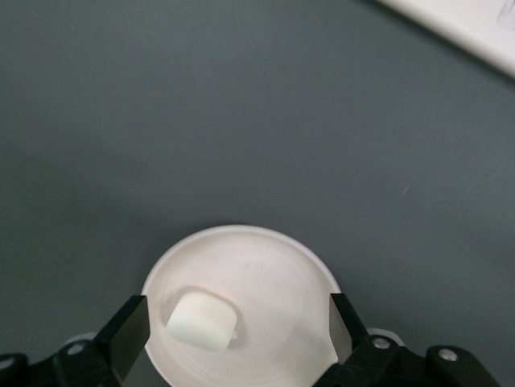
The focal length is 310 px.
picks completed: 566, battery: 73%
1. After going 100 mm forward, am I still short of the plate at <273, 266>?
yes
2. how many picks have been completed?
566 picks have been completed.
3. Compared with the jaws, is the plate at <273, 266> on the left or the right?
right
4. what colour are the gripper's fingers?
the gripper's fingers are black.
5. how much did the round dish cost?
can't tell from a photo
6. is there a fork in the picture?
no, there isn't
